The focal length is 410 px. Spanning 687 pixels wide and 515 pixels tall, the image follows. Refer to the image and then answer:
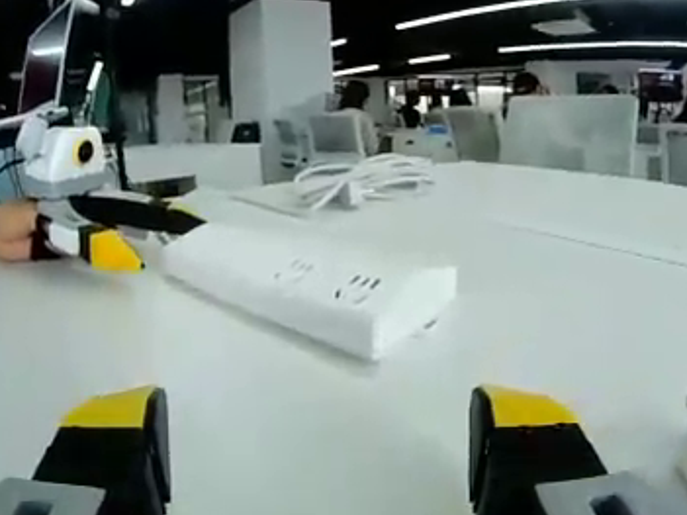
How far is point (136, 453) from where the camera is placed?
7.6 cm

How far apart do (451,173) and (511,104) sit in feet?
1.885

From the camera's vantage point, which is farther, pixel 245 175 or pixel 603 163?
pixel 245 175

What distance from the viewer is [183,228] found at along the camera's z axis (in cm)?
35.2

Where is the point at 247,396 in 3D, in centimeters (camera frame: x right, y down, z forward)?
(-4.2, 6.4, 17.7)

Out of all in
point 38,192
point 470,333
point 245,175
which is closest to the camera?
point 470,333

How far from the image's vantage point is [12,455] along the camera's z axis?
117 millimetres

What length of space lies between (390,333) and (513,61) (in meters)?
5.743

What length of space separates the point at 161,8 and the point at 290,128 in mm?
2808

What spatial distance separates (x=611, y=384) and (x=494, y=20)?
576.2 centimetres

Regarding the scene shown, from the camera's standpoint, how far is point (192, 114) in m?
5.256

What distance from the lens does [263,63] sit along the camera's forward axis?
14.813 feet

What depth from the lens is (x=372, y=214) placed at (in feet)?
1.683

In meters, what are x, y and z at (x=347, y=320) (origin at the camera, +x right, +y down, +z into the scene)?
(0.002, 0.030, 0.199)

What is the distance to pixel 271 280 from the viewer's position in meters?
0.239

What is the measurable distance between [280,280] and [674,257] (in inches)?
13.83

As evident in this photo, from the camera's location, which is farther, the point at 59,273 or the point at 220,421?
the point at 59,273

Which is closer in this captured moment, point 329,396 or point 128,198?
point 329,396

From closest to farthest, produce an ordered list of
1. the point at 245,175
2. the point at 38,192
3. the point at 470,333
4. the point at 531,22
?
the point at 470,333, the point at 38,192, the point at 245,175, the point at 531,22

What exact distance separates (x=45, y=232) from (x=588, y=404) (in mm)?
433

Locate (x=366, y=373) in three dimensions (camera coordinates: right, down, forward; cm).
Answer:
(1.2, 5.6, 19.4)

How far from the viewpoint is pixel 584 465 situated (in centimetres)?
7.2

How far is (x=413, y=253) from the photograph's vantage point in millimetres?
358
